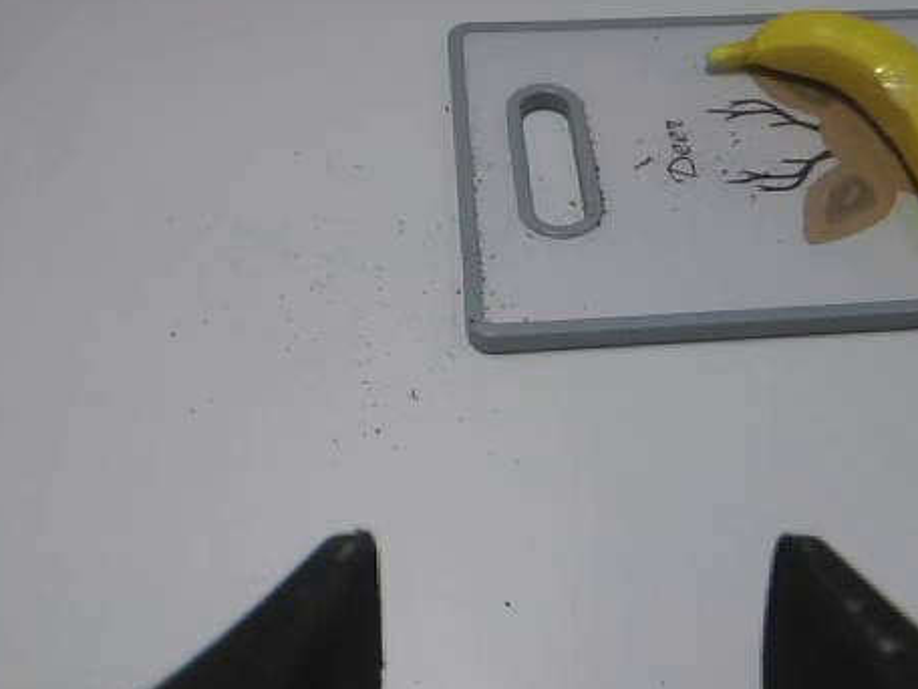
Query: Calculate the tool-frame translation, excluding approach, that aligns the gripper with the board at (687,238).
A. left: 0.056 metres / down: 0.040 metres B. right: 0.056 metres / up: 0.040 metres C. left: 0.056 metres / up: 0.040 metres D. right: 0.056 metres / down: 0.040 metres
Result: D
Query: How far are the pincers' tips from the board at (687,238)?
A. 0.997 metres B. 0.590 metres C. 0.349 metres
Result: C
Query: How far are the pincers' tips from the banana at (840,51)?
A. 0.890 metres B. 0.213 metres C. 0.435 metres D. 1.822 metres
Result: C
